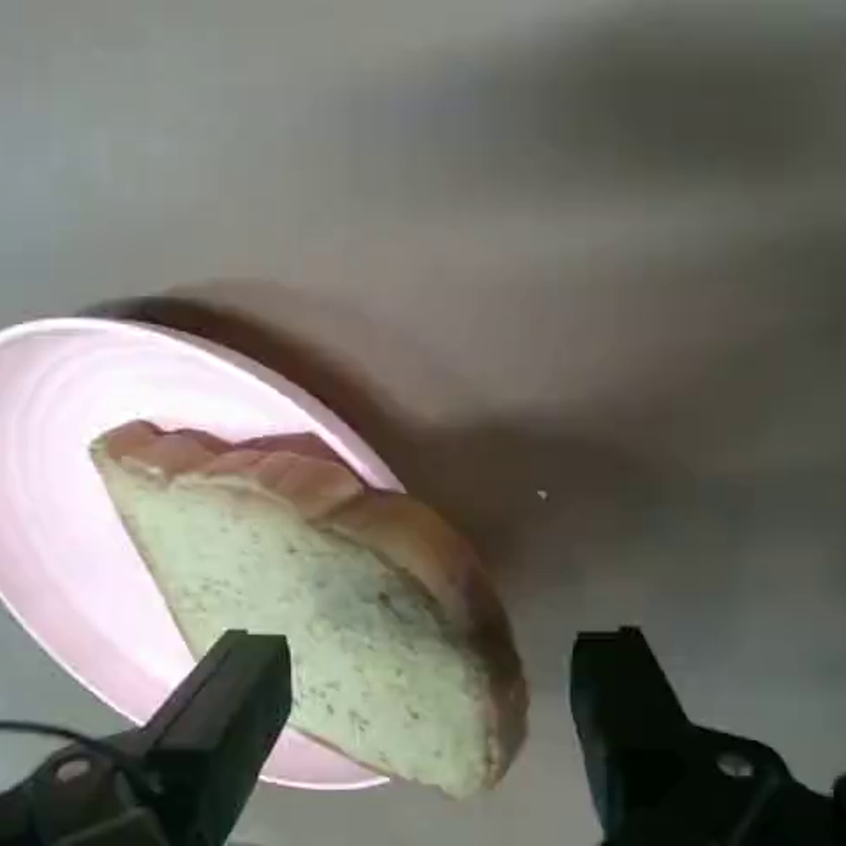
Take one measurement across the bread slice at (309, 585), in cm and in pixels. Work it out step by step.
Real span ≈ 15.7 cm
Endpoints: (92, 451), (525, 719)
Apparent span = √((525 - 92)² + (719 - 451)²) = 509 px
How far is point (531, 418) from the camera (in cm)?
18.9
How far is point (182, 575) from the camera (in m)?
0.23
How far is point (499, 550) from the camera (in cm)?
21.6
